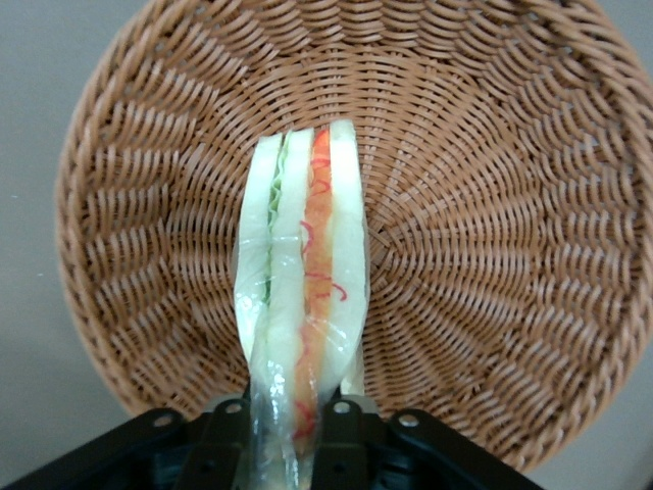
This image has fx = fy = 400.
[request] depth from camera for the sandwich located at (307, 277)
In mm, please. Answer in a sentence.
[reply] Measured from the camera, the sandwich located at (307, 277) is 145 mm away.
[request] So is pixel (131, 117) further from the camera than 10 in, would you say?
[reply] No.
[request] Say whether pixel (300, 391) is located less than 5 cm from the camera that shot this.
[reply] No.
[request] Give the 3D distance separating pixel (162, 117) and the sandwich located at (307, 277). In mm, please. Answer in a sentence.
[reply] From pixel (162, 117) to the sandwich located at (307, 277) it is 120 mm.
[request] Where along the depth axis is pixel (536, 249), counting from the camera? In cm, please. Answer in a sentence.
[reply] Pixel (536, 249) has a depth from the camera of 22.6 cm.
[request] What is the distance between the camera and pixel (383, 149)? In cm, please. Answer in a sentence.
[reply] From where the picture was taken, pixel (383, 149) is about 21.7 cm away.
